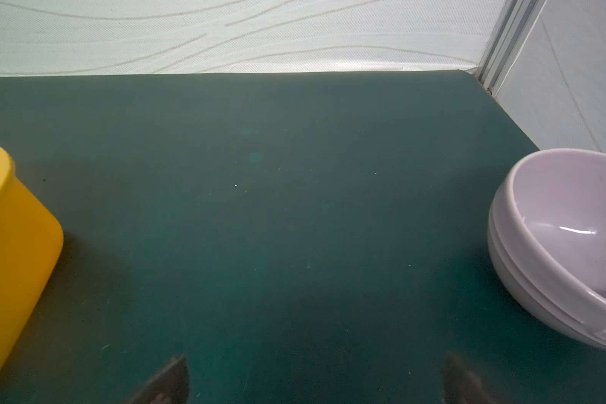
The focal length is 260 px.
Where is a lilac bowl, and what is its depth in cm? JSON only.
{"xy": [571, 246], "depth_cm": 18.0}
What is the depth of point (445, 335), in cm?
16.8
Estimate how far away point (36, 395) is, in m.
0.143
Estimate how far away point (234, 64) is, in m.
0.378
